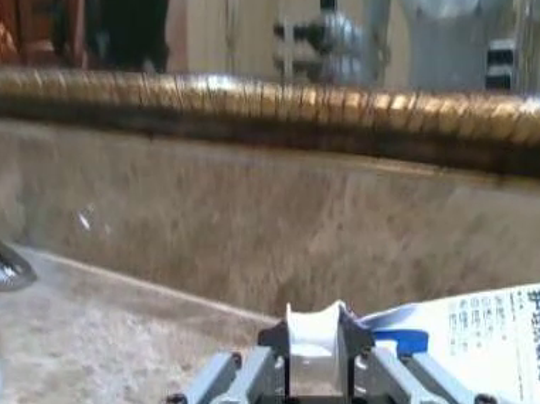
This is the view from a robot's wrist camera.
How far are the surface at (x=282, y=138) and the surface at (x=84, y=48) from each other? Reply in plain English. Estimated: 1229 mm.
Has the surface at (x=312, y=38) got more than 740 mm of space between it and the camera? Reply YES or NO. YES
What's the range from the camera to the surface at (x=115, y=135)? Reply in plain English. Looks like 531 mm.
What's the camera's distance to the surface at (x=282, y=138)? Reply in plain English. I'd say 435 mm.
